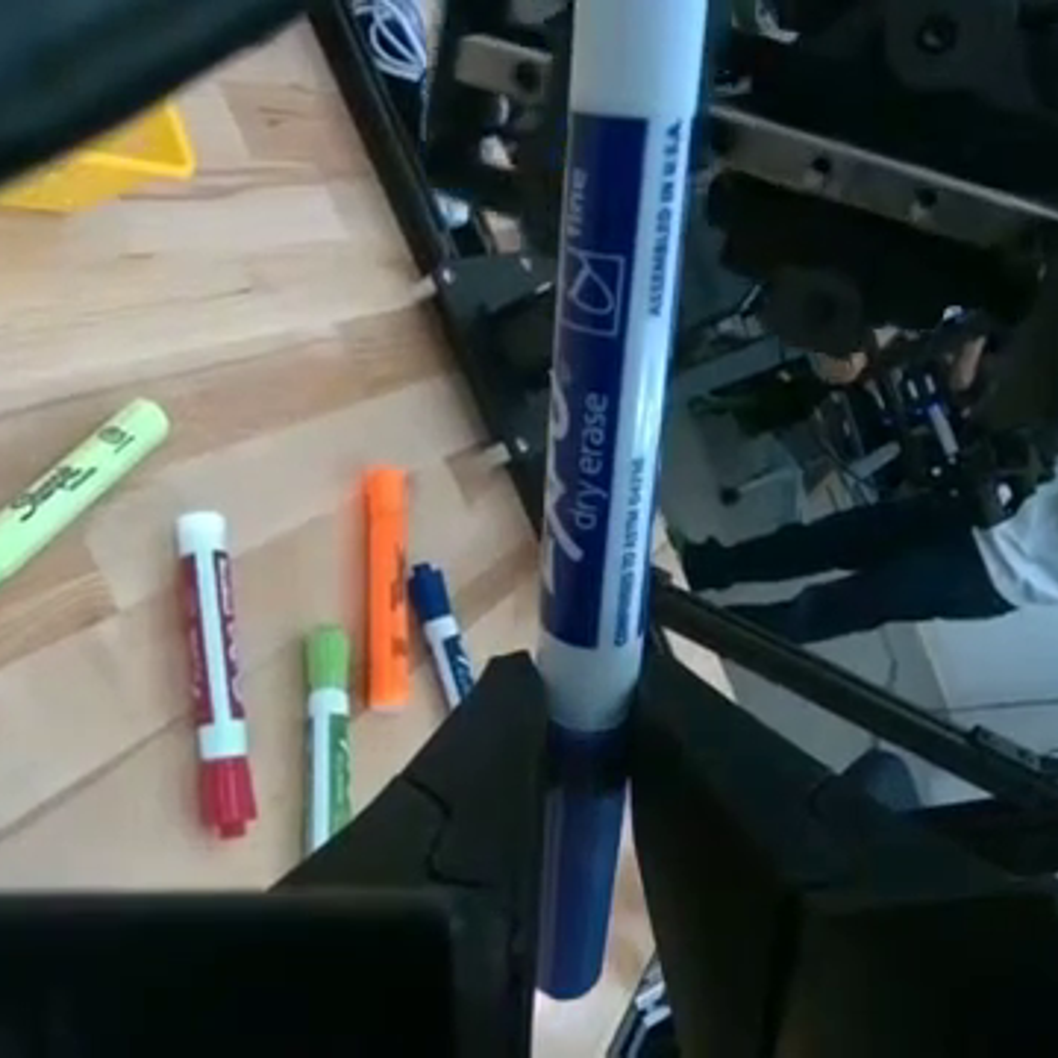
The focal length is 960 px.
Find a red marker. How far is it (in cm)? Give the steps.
Location: (224, 789)
Opposite edges: (200, 512), (231, 836)
Span in the image = √((231 - 200)² + (836 - 512)²) = 325 px
Physical span ≈ 12.0 cm
Depth = focal length × physical span / span in the image = 960 × 12.0 / 325 = 35.4 cm
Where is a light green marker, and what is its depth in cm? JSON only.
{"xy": [330, 750], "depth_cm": 38.2}
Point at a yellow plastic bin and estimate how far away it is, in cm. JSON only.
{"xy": [148, 151], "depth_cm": 35.5}
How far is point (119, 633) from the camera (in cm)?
33.8
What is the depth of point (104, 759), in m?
0.319
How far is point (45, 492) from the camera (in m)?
0.314
